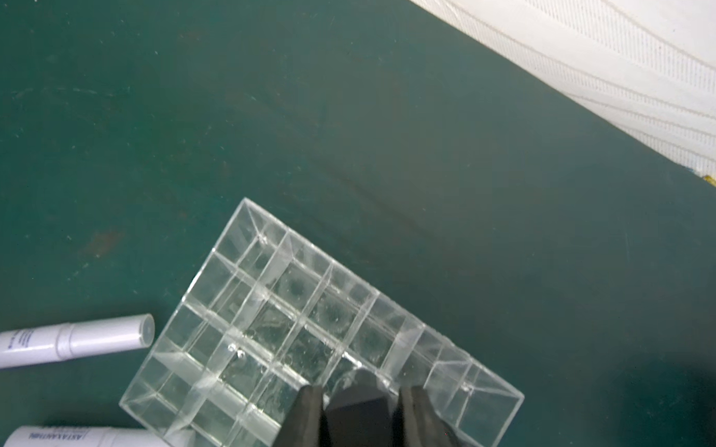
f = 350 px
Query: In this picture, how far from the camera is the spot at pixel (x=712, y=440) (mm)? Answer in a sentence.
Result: The depth of the spot at pixel (x=712, y=440) is 232 mm.
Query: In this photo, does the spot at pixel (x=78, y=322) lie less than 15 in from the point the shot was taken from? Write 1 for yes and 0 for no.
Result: 1
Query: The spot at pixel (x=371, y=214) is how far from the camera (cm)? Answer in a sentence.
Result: Seen from the camera, the spot at pixel (x=371, y=214) lies at a depth of 24.5 cm.
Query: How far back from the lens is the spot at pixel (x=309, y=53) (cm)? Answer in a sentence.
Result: Along the camera's viewing axis, the spot at pixel (x=309, y=53) is 28.1 cm out.
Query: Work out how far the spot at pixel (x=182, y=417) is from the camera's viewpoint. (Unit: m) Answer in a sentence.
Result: In this image, the depth of the spot at pixel (x=182, y=417) is roughly 0.187 m.
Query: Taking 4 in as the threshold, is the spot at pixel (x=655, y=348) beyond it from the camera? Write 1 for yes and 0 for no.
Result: 1
